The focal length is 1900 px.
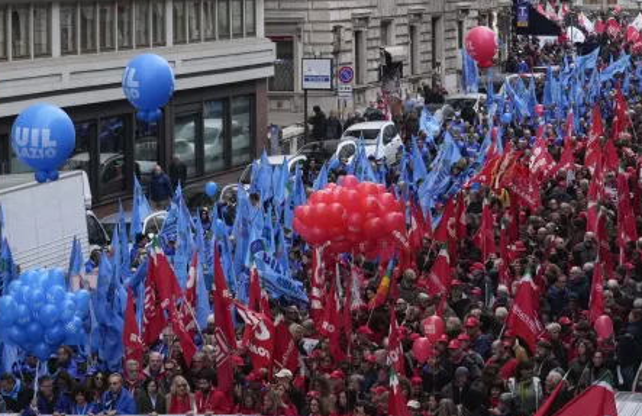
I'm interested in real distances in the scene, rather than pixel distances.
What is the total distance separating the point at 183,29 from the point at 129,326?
944 inches

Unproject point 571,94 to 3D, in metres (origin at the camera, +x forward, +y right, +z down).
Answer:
(39.70, 5.23, -2.36)

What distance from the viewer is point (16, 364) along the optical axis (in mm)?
17462

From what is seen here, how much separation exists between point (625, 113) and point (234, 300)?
17957mm

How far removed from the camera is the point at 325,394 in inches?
583

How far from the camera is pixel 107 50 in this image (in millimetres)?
37157

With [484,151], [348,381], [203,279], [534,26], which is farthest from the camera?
[534,26]

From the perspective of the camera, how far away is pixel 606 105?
1577 inches

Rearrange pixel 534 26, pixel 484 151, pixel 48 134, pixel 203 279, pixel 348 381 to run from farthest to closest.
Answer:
1. pixel 534 26
2. pixel 484 151
3. pixel 48 134
4. pixel 203 279
5. pixel 348 381

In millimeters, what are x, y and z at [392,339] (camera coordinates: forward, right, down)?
(16229, 605, 1123)

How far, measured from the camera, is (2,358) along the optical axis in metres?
17.6

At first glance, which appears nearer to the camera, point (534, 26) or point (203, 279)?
point (203, 279)

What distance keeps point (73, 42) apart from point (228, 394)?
20655 millimetres

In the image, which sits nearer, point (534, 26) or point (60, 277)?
point (60, 277)

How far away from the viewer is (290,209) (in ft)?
81.4

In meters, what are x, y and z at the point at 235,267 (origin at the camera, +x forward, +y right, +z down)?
(20.87, -0.94, 0.65)

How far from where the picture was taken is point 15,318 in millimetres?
16953

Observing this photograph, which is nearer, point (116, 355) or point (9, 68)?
point (116, 355)

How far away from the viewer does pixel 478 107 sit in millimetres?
41805

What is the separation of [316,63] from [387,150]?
12.6 ft

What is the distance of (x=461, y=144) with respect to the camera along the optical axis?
3246cm

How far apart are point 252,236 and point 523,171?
5360 mm

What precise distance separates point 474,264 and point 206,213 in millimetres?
6217
